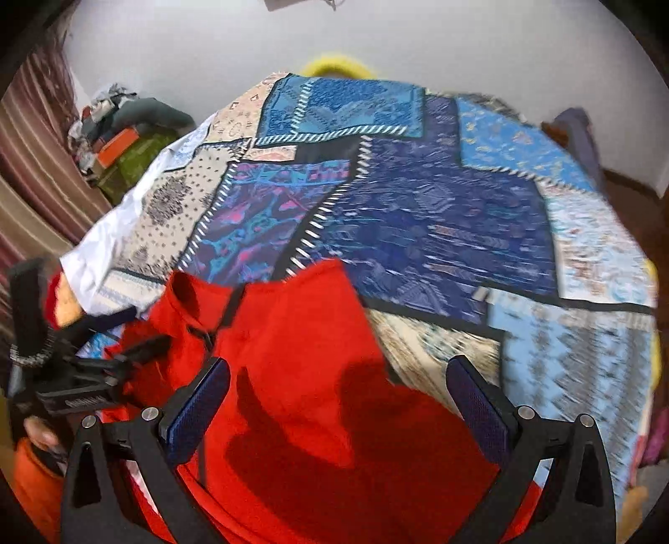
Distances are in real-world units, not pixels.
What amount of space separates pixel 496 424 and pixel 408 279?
11.2 cm

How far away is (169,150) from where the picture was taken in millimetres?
481

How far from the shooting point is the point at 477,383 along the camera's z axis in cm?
8.1

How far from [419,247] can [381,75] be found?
3.618 ft

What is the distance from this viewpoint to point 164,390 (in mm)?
173

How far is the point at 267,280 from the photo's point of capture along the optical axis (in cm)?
19.3

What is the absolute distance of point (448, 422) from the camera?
4.06 inches

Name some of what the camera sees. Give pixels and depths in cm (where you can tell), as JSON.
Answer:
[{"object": "red garment", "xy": [317, 376]}, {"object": "bedspread", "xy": [439, 218], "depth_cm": 19.1}, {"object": "striped curtain", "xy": [29, 167]}]

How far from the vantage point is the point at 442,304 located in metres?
0.150

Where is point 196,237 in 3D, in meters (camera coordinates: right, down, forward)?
(-0.196, -0.061, 0.318)

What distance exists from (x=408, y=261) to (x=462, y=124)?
0.251 meters

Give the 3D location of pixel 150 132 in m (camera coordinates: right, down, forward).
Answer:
(-1.066, -0.854, 0.991)

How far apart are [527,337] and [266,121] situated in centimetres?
44.9

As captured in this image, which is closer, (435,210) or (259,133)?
(435,210)

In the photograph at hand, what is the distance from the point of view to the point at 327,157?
0.322 metres

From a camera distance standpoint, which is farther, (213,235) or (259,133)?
(259,133)

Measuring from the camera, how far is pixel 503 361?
0.127 m

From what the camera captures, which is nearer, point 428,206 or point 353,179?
point 428,206
